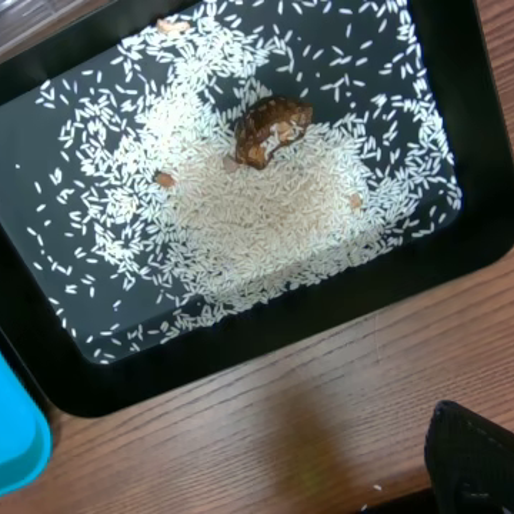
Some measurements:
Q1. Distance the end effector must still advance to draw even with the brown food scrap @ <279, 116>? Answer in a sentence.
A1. Depth-wise, along the approach, the brown food scrap @ <279, 116> lies in front of the fingers by 16.0 cm.

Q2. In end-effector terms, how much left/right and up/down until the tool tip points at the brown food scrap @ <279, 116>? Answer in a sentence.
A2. The alignment correction needed for the brown food scrap @ <279, 116> in the tool frame is 3.6 cm right and 3.9 cm up.

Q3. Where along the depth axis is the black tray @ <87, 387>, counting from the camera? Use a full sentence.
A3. The camera's distance to the black tray @ <87, 387> comes out to 28.7 cm.

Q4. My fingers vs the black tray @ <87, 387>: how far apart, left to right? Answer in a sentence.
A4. To line the gripper up with the black tray @ <87, 387>, it needs to move 7.3 cm left.

